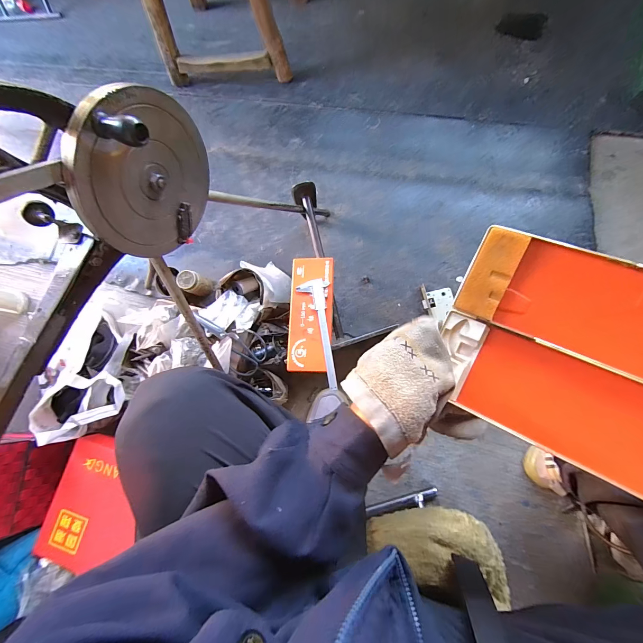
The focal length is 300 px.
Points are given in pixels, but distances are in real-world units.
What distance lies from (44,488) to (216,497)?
619 mm

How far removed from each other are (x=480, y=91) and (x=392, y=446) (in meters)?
0.94

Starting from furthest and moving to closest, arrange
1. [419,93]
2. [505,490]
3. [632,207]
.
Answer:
[419,93], [632,207], [505,490]

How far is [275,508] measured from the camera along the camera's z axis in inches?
9.60

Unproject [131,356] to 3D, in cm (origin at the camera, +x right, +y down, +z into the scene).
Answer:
(-41.1, 7.6, 65.7)

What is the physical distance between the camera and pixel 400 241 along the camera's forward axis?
75.7cm

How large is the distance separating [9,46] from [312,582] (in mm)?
1632

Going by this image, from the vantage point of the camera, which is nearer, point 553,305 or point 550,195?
point 553,305

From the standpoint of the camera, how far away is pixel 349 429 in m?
0.28

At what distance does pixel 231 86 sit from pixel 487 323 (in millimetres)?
995

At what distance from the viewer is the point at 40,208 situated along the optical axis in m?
0.32

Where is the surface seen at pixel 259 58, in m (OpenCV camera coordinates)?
(-0.163, -0.691, 0.797)

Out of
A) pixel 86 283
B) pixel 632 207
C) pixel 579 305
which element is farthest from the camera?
pixel 632 207

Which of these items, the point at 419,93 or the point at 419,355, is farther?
the point at 419,93

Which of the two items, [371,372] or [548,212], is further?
[548,212]

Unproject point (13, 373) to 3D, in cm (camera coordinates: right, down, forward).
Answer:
(-31.9, 5.3, 31.3)

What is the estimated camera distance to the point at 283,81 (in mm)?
852

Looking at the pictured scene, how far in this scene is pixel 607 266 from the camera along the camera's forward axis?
264 millimetres

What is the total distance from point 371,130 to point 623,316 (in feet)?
2.46

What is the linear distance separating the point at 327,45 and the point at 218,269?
69.4 cm

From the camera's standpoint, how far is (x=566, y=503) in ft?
1.97

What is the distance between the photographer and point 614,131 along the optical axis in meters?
0.73

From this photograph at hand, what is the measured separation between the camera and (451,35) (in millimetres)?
818
